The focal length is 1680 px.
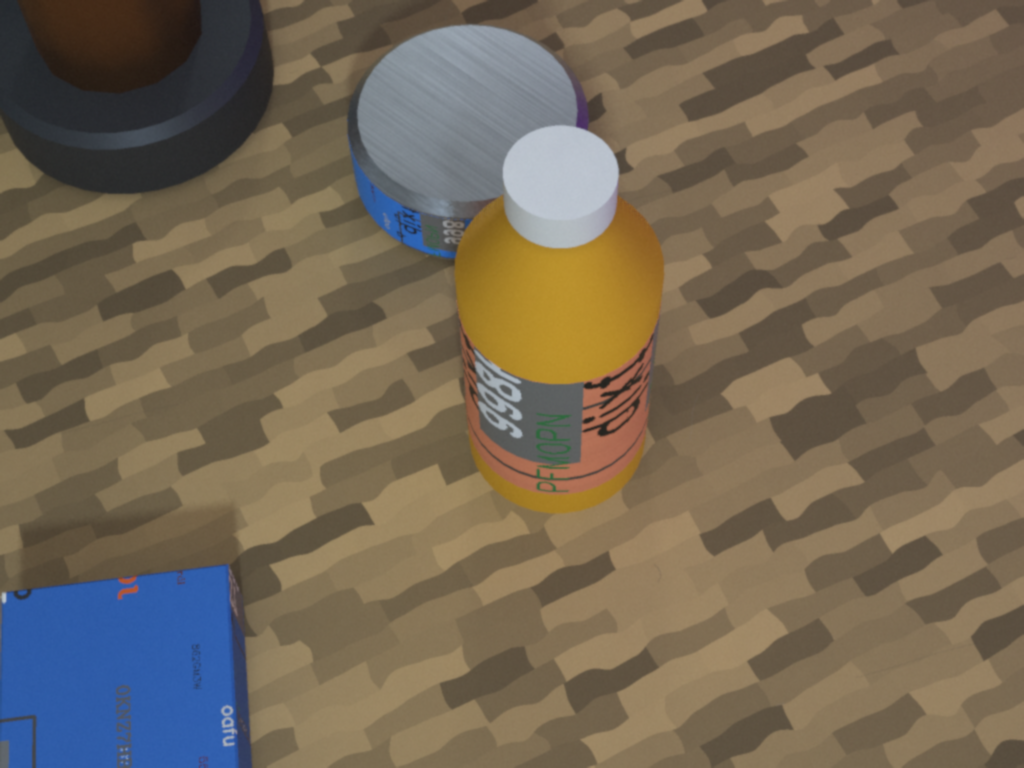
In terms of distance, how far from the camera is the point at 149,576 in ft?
1.683

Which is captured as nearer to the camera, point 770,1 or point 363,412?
point 363,412

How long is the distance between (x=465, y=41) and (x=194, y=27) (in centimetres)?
9.7

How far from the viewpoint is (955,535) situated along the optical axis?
0.547 m

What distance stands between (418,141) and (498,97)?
0.109 feet

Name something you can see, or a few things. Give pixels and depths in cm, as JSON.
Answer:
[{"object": "can", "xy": [451, 126], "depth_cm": 58.6}]

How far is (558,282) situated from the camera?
1.474 feet

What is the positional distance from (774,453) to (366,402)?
0.139 m

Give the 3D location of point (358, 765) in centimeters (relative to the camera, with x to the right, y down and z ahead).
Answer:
(-4.7, 11.6, 51.4)

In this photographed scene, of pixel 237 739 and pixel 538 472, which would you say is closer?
pixel 237 739

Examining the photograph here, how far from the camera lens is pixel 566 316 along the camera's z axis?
45.5 centimetres

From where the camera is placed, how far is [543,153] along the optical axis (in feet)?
1.440

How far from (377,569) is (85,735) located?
106 millimetres

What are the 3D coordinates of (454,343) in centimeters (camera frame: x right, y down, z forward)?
(-2.0, -1.4, 58.4)

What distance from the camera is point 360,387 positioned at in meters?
0.577

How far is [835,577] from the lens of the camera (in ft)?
1.773

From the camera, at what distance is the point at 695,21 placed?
651mm

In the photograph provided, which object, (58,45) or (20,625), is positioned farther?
(58,45)
